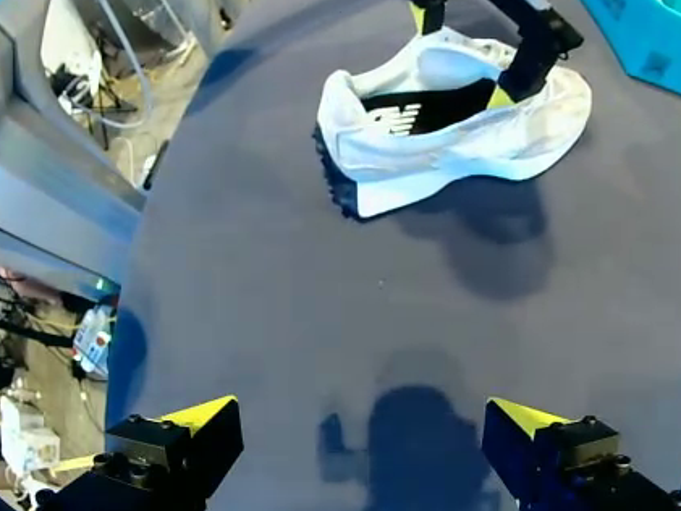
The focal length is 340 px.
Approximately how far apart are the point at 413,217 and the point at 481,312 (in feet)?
0.338

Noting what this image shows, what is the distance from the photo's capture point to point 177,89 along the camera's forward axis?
1.791m

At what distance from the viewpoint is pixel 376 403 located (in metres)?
0.252

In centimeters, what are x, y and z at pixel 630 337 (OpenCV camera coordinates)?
(25.5, 6.8, 21.3)

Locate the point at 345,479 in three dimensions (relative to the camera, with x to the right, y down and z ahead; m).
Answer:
(0.001, 0.182, 0.235)

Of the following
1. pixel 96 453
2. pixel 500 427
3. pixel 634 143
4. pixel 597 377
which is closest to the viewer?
pixel 500 427

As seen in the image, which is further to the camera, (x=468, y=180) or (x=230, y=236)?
(x=230, y=236)

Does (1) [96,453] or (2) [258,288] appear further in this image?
(1) [96,453]

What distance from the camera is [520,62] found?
163mm

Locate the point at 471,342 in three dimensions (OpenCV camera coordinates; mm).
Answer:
(104, 68, 251)

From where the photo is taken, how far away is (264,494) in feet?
0.797

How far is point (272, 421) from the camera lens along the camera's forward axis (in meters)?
0.265

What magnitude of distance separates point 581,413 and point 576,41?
0.270 m

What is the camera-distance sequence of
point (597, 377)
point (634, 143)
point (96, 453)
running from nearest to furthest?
point (597, 377) < point (634, 143) < point (96, 453)

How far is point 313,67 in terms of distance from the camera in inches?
15.99

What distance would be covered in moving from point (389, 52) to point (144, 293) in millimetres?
421

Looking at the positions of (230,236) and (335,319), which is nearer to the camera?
(335,319)

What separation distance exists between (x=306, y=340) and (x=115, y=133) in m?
2.355

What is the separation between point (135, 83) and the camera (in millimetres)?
2050

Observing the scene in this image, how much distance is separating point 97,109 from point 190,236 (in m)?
2.454

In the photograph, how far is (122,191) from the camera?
2.137 ft

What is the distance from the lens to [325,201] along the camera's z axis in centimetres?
32.6

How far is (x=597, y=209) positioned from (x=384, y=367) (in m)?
0.254
